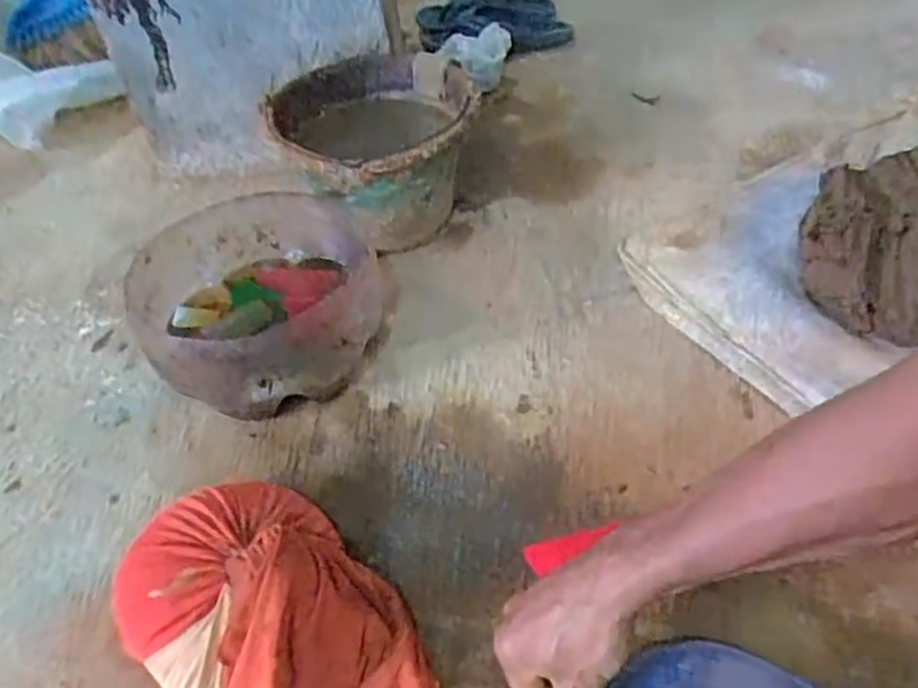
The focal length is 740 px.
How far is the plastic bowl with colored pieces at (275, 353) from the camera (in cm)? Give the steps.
Edge pixels: (124, 306), (393, 306)
True size ~ 28.7 cm
Apparent size = 393 - 124 = 269 px
Distance from the camera = focal length * true size / apparent size = 740 * 28.7 / 269 = 79.0 cm
